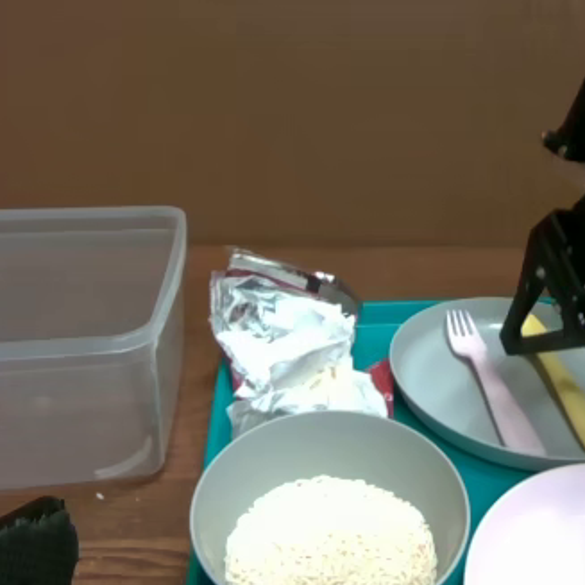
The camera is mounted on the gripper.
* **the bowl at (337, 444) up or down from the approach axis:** down
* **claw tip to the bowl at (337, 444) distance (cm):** 21.0
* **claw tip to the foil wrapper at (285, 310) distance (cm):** 29.9
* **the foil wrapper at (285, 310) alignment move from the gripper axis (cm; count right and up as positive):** -4.6, -9.0
